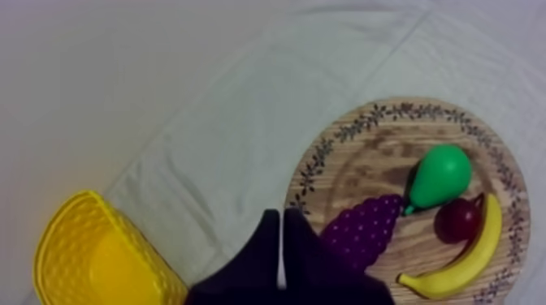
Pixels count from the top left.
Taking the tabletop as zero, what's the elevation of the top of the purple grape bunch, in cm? 5.3
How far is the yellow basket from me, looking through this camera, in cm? 43.7
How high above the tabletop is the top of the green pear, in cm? 6.5
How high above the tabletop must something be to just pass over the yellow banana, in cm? 4.1
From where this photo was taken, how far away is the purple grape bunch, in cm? 32.1
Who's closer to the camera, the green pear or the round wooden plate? green pear
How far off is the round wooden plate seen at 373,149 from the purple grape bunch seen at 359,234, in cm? 12.7
